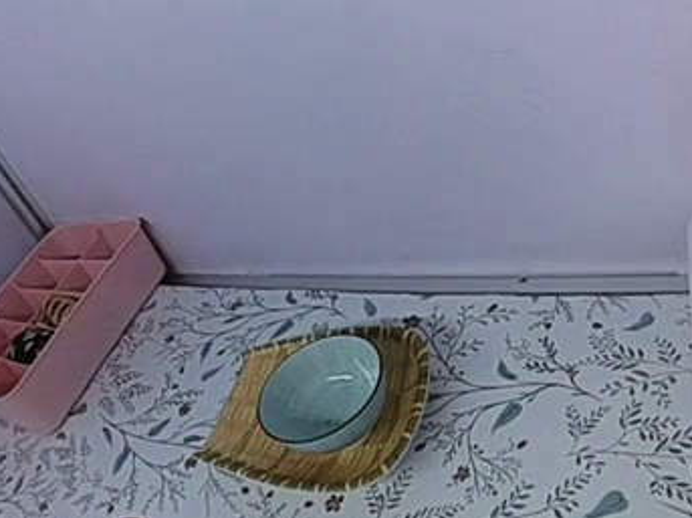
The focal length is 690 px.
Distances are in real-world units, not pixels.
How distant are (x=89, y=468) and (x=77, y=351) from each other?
0.155 meters

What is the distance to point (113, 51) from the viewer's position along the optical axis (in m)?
0.676

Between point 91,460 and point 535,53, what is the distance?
1.976ft

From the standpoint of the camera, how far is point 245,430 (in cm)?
60.7

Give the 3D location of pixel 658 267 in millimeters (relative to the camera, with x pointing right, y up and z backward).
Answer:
(271, -10, -558)

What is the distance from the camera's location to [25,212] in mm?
996

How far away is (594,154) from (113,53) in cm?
49.2

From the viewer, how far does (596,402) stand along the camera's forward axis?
49.6 centimetres

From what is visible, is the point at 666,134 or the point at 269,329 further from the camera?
the point at 269,329

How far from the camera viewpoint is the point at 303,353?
59.0cm

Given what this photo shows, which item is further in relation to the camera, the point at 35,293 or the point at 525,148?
the point at 35,293

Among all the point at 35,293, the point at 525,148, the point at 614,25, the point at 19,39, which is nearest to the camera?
the point at 614,25

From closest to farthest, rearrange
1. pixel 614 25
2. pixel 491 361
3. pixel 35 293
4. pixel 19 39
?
pixel 614 25 → pixel 491 361 → pixel 19 39 → pixel 35 293

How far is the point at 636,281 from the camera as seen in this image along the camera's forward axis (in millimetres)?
560

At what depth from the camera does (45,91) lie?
2.574ft

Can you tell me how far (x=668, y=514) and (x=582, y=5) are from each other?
35.3cm

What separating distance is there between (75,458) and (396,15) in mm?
575

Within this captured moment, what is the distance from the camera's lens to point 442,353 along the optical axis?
605 millimetres

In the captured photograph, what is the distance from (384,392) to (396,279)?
20.1 cm

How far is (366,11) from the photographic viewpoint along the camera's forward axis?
511 millimetres

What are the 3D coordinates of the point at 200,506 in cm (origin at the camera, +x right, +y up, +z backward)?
(-13.5, -22.4, -59.2)

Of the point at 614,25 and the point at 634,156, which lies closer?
the point at 614,25

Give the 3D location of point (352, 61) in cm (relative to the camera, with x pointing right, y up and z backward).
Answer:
(0.3, 16.2, -55.3)
